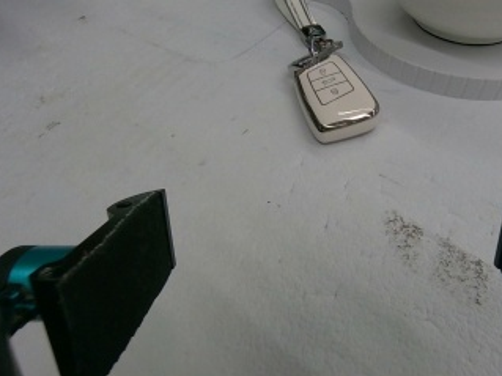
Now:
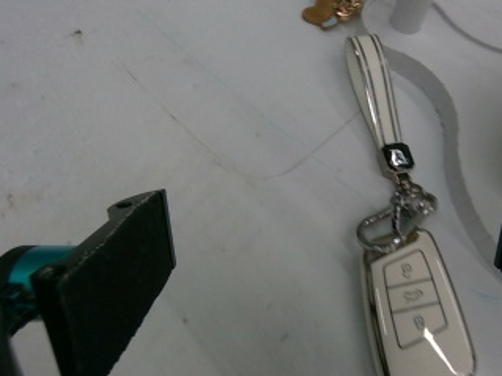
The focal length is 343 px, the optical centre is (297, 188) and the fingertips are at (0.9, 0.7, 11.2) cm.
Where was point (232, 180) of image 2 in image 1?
[199, 65]
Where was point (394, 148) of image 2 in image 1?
[310, 27]
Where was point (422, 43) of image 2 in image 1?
out of view
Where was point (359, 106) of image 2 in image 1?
[285, 18]
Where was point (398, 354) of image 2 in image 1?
[322, 108]
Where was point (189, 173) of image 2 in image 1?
[169, 67]
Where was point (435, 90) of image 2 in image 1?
out of view
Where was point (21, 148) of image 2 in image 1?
[47, 75]
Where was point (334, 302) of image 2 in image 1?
[279, 109]
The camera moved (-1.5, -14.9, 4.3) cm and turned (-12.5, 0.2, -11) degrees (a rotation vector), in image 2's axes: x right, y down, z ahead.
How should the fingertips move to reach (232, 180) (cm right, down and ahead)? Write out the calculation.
In image 1: (199, 65)
Lens distortion: small
Without the rotation = (199, 65) rotated by (12.5, -0.2, 11) degrees = (222, -48)
Parallax in y = -48 - 180 = -228 px
Pixels from centre = -48 - 188 = -236 px
Depth = (focal length * move down - pixels from centre * move ahead) / parallax = (343 * (-14.9) - (-236) * 4.3) / (-228) = (-5110.7 - (-1014.8)) / (-228) = -4095.9 / (-228) = 18.0 cm
Right of the camera = (x - centre x) * depth / focal length = (232 - 297) * 18.0 / 343 = -3.4 cm
Down from the camera = (y - centre y) * depth / focal length = (180 - 188) * 18.0 / 343 = -0.4 cm
From the fingertips = (right, down, depth) - fingertips = (-3.4, -0.4, 18.0) - (0.9, 0.7, 11.2) = (-4.3, -1.1, 6.8) cm
Between the fingers? no
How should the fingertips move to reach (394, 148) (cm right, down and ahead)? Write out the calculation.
In image 1: (310, 27)
Lens distortion: small
Without the rotation = (310, 27) rotated by (12.5, -0.2, 11) degrees = (353, -69)
Parallax in y = -69 - 148 = -217 px
Pixels from centre = -69 - 188 = -257 px
Depth = (focal length * move down - pixels from centre * move ahead) / parallax = (343 * (-14.9) - (-257) * 4.3) / (-217) = (-5110.7 - (-1105.1)) / (-217) = -4005.6 / (-217) = 18.5 cm
Right of the camera = (x - centre x) * depth / focal length = (394 - 297) * 18.5 / 343 = 5.2 cm
Down from the camera = (y - centre y) * depth / focal length = (148 - 188) * 18.5 / 343 = -2.2 cm
From the fingertips = (right, down, depth) - fingertips = (5.2, -2.2, 18.5) - (0.9, 0.7, 11.2) = (4.3, -2.9, 7.3) cm
Between the fingers? no
